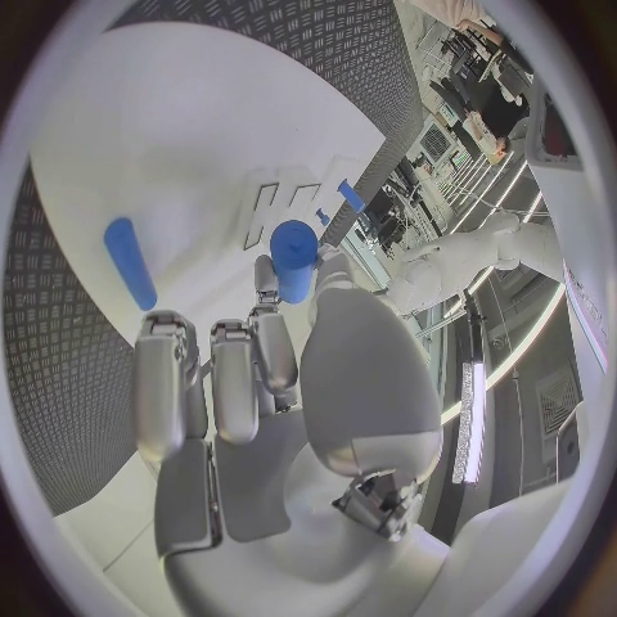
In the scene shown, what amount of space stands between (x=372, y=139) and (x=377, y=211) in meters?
1.52

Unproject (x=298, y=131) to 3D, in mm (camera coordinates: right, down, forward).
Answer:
(-3, -104, 102)

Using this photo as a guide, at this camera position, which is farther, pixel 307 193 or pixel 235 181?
pixel 307 193

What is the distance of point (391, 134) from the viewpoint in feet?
0.76

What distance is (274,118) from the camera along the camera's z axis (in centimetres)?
8.1

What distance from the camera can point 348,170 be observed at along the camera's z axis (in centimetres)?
21.6

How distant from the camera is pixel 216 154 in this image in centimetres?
7.2

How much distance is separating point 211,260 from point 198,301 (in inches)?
1.87

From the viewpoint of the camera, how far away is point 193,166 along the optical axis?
0.07m

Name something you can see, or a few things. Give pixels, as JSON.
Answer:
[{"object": "short blue cylinder", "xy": [292, 257]}]

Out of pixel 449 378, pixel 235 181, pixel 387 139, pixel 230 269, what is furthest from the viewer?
pixel 449 378

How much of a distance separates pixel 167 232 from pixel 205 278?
0.216 feet

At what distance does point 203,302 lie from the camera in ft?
0.55

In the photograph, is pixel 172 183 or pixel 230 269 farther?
pixel 230 269

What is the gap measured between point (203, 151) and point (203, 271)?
0.286ft

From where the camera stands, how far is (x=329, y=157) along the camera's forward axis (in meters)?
0.16

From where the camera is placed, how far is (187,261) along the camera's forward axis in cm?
10.9

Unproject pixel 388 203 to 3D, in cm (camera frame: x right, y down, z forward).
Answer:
(80.2, -77.6, 138.3)
